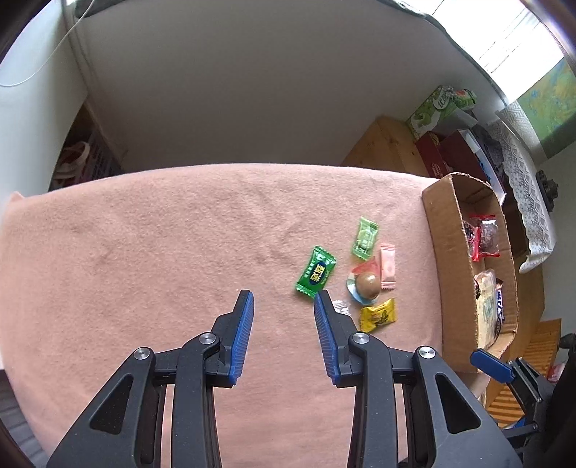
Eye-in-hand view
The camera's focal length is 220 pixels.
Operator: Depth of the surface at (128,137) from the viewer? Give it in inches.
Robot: Somewhere near 22.3 inches.
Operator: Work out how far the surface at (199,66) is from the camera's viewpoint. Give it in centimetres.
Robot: Roughly 41.4 centimetres from the viewpoint.
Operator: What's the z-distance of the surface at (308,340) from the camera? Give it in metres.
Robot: 0.186 metres from the camera.
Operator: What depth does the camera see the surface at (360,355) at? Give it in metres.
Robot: Close to 0.070 metres.
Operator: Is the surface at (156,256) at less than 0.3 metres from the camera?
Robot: yes
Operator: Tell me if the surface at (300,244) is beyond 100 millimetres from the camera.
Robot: yes
